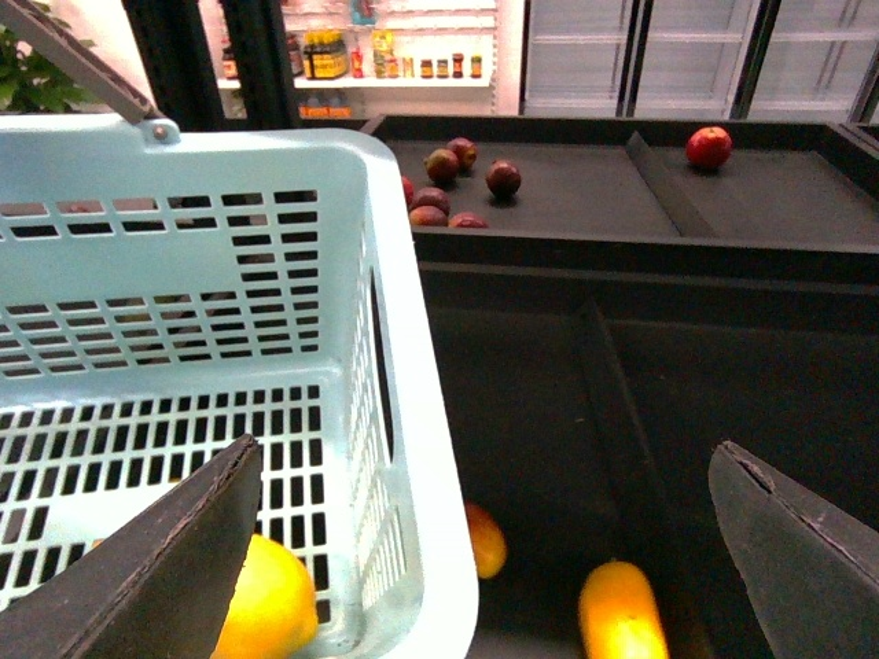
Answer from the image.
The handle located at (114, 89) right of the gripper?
no
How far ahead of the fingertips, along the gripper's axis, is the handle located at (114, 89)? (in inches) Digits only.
8.1
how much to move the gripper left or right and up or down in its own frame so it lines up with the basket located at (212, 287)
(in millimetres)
left by 156, then down by 79
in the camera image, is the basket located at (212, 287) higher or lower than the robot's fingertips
higher
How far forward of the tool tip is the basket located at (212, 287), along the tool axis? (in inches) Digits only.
9.6
